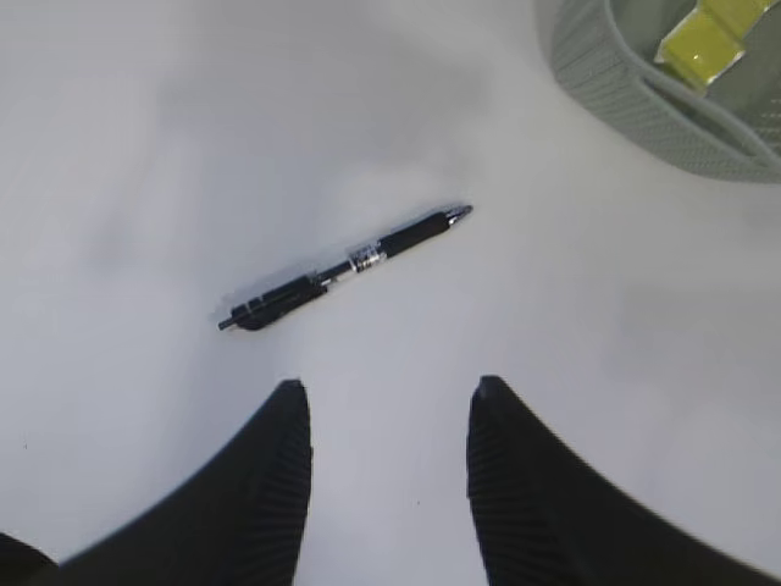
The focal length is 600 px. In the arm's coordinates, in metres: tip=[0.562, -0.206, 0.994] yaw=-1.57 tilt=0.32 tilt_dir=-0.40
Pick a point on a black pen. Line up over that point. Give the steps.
Black pen: at (272, 305)
Spot straight below the gripper: (332, 270)
Offset right in the picture ≈ -0.031 m
Offset up in the picture ≈ -0.017 m
Picture right, in the arm's axes = (cos(yaw), sin(yaw)) = (cos(-1.57), sin(-1.57)) = (0.001, -1.000)
Picture up, in the arm's axes = (-sin(yaw), cos(yaw)) = (1.000, 0.001)
Move = offset right * picture right + offset up * picture up = -0.031 * (0.001, -1.000) + (-0.017) * (1.000, 0.001) = (-0.017, 0.031) m
New position = tip + move = (0.562, -0.206) + (-0.017, 0.031) = (0.545, -0.175) m
Length of the move = sqrt((-0.017)^2 + 0.031^2) = 0.035 m
Lined up to begin with (within 0.02 m)? 0.035 >= 0.02, so no
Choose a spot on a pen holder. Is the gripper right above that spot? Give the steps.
Pen holder: at (603, 55)
Spot straight below the gripper: (332, 270)
Offset right in the picture ≈ 0.115 m
Offset up in the picture ≈ 0.099 m
Picture right, in the arm's axes = (cos(yaw), sin(yaw)) = (cos(-1.57), sin(-1.57)) = (0.001, -1.000)
Picture up, in the arm's axes = (-sin(yaw), cos(yaw)) = (1.000, 0.001)
Move = offset right * picture right + offset up * picture up = 0.115 * (0.001, -1.000) + 0.099 * (1.000, 0.001) = (0.099, -0.115) m
New position = tip + move = (0.562, -0.206) + (0.099, -0.115) = (0.661, -0.321) m
Length of the move = sqrt(0.099^2 + (-0.115)^2) = 0.152 m
Lined up (within 0.02 m)? 0.152 >= 0.02, so no
